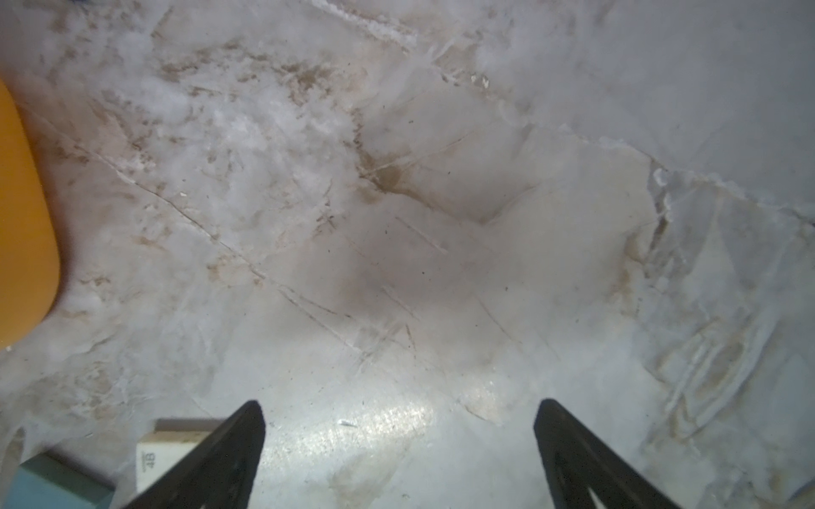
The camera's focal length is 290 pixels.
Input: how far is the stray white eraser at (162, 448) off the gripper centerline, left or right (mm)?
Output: It comes to 116 mm left.
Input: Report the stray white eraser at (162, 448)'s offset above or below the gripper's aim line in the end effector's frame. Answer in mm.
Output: Go 52 mm down.
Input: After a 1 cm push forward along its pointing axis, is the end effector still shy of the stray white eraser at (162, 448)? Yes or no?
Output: yes
